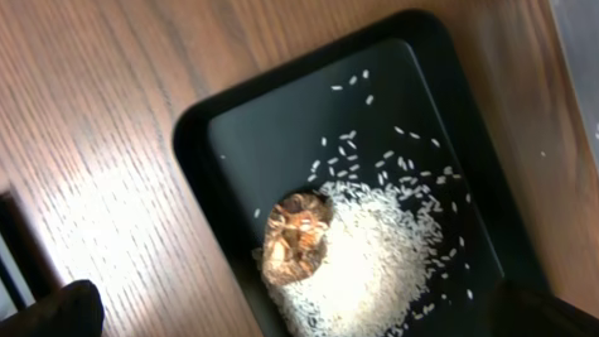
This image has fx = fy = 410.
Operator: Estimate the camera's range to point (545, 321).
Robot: approx. 3.0 inches
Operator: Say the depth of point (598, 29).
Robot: approx. 10.5 inches
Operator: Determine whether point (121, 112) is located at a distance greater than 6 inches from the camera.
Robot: yes
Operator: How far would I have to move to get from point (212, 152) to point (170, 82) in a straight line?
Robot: approx. 2.2 inches
